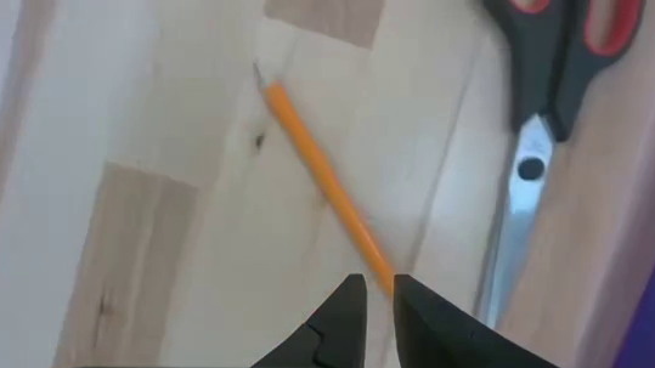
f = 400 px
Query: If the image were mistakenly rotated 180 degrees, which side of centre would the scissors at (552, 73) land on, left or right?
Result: left
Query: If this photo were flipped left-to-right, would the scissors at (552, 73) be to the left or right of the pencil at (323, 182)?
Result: left
